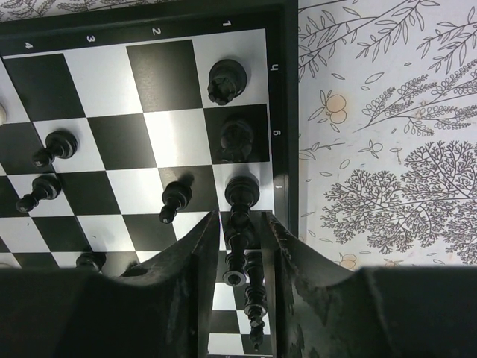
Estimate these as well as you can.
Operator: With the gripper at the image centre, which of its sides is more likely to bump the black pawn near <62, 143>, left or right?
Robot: left
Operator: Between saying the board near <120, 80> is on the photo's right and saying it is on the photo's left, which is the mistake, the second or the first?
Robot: the first
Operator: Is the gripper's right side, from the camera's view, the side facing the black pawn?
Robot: no
